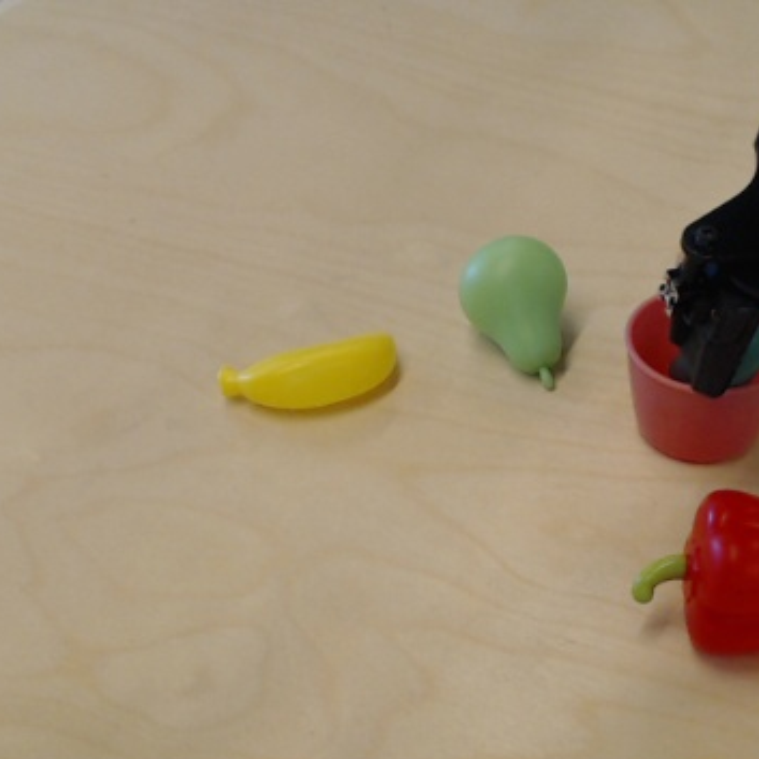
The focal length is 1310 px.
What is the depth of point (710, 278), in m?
0.38
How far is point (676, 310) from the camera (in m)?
0.38
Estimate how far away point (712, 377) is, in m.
0.40
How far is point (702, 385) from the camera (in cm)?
40.8
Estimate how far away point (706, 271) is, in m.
0.38
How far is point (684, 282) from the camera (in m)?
0.38
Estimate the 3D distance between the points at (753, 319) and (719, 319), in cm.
1.1
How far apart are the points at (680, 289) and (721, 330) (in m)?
0.02
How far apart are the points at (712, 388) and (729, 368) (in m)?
0.01
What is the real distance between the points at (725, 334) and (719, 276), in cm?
1.8
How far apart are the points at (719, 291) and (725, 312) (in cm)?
0.7
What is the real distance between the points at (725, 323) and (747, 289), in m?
0.01
